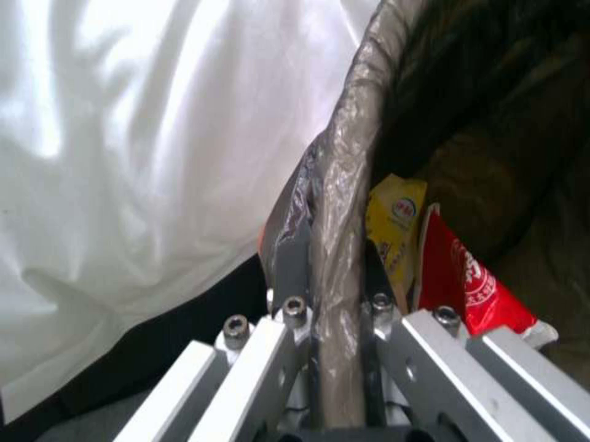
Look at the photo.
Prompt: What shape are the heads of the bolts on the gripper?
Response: Round, like short cylinders

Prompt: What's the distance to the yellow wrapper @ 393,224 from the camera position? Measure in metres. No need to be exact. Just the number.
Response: 0.20

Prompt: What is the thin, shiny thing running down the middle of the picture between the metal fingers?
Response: It is the bunched edge of a dark, shiny plastic bag.

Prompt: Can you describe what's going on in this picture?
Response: A metal gripper is holding the rim of a dark plastic bag. Inside the bag are some colourful wrappers, and a glossy white material fills the area on the left.

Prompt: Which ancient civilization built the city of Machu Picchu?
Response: The Inca

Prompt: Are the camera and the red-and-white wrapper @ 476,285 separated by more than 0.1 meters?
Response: Yes.

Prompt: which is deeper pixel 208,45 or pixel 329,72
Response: pixel 329,72

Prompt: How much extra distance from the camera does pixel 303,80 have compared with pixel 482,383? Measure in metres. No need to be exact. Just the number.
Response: 0.13

